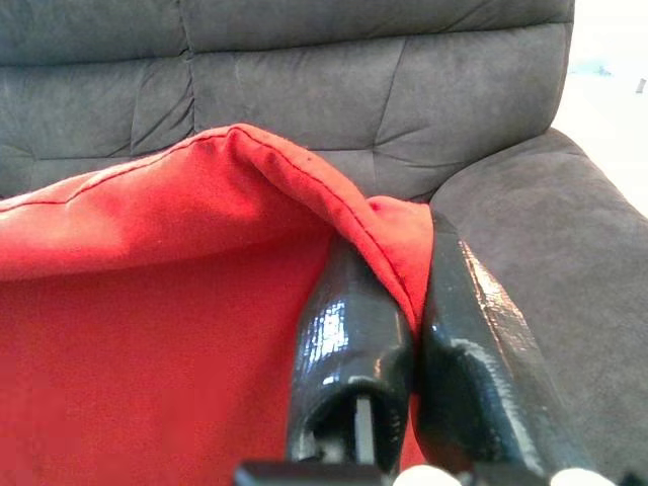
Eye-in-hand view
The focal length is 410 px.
Distance from pixel 185,75 to pixel 608,361 (centimeters)? Digits only. -> 82.8
How far away does pixel 554,133 sit from the point where this was shot (centimeters)? Digits only. -> 74.4
Camera distance of pixel 100,189 (centimeters)? Digits only. -> 8.7
How far from pixel 100,189 is pixel 554,133 (centimeters)? Digits only. -> 82.7
Is pixel 56,426 less than 6 cm away from where the picture was taken? -> no
How much more distant from the viewpoint is pixel 185,75 than pixel 608,361 (centimeters)? Digits only. -> 47.9
What's the distance to pixel 496,232 from the camera position (centimeters)? Digits only. -> 54.4
Could you estimate how far pixel 392,79 is from the camera (centimeters)? Digits only. -> 72.1
